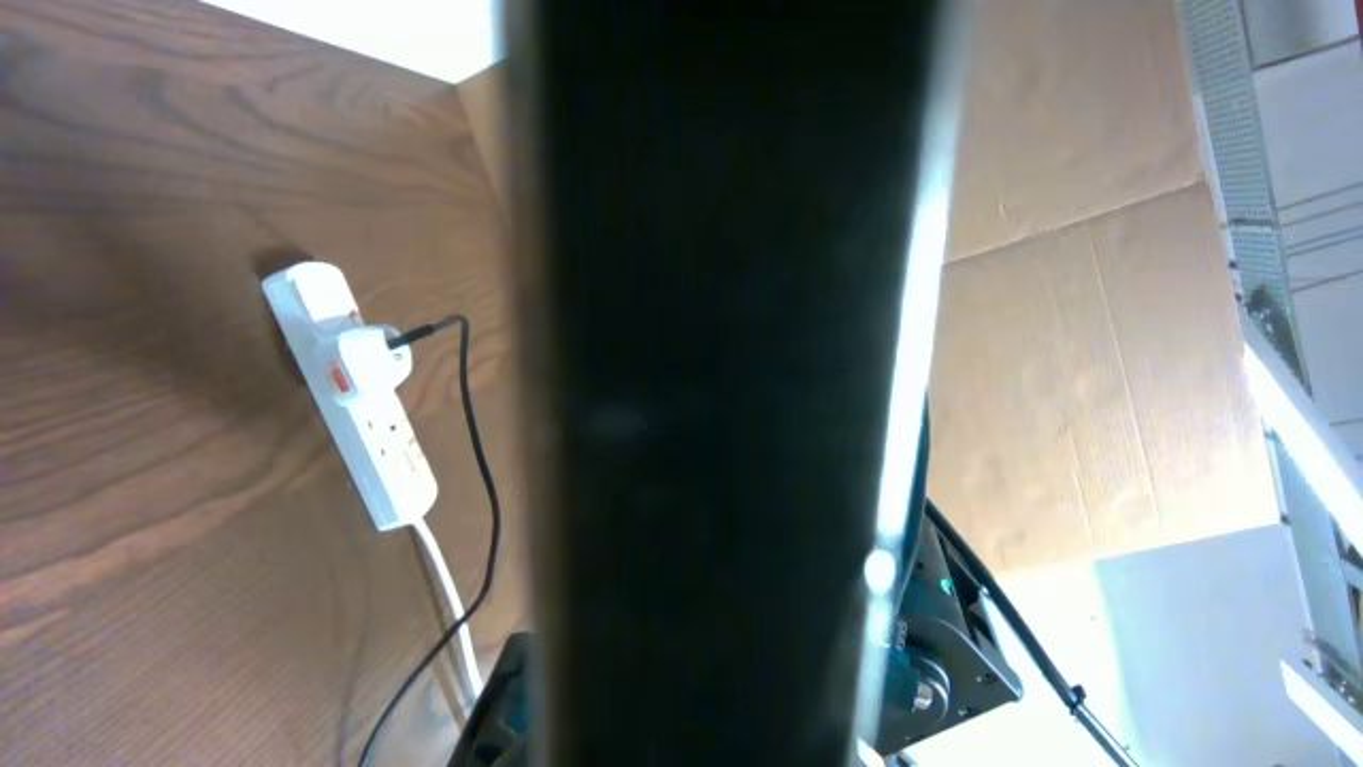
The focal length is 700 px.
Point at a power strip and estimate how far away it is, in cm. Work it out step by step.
Pixel: (352, 369)
Edges: (309, 263), (427, 509)
Size in the image = sqrt((427 - 309)^2 + (509 - 263)^2) = 273 px
True size: about 20.2 cm
Depth = focal length * true size / size in the image = 700 * 20.2 / 273 = 51.8 cm
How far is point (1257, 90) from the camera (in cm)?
243.1
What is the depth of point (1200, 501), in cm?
79.6
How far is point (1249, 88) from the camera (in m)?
2.462
